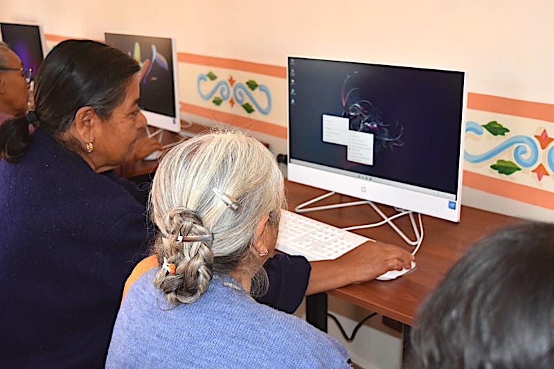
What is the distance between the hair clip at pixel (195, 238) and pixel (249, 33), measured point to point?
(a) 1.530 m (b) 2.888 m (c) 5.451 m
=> a
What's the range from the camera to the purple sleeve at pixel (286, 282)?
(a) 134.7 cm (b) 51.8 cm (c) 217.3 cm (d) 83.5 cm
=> c
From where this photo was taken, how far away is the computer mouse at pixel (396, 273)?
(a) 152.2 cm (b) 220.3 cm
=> b
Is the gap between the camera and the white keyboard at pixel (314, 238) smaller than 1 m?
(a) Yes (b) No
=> b
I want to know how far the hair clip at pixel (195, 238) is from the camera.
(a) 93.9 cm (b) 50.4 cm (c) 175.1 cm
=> c
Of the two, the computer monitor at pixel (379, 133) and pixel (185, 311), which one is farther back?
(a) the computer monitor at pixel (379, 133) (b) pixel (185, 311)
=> a
